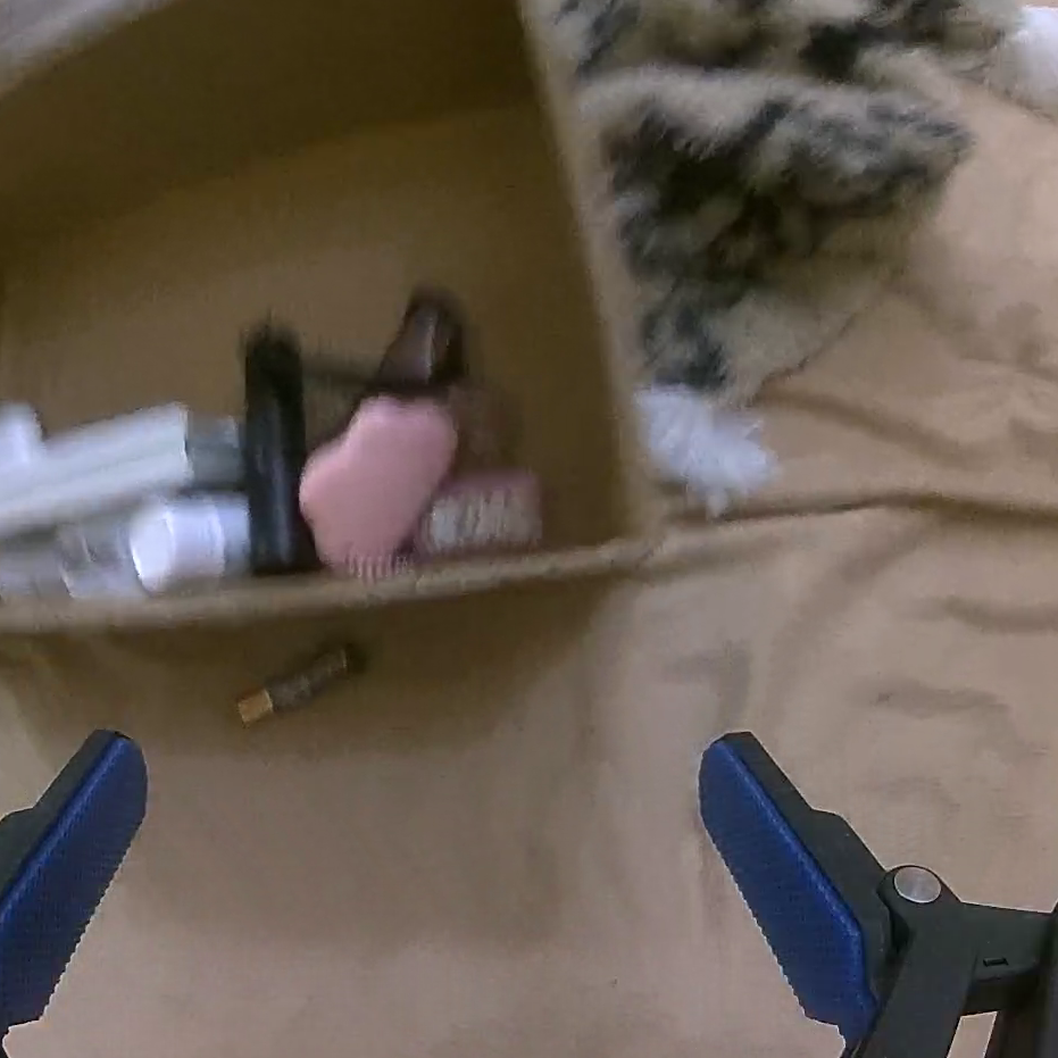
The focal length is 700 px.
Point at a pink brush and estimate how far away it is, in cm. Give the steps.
Location: (366, 488)
Opposite edges: (327, 563), (411, 401)
Size in the image = √((411 − 327)² + (563 − 401)²) = 182 px
Actual size ≈ 5.4 cm
Distance from the camera = focal length × actual size / size in the image = 700 × 5.4 / 182 = 20.8 cm
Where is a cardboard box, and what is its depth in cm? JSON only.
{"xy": [334, 128], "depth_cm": 24.2}
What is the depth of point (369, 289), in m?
0.240
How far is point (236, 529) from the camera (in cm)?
21.1
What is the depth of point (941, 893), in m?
0.059
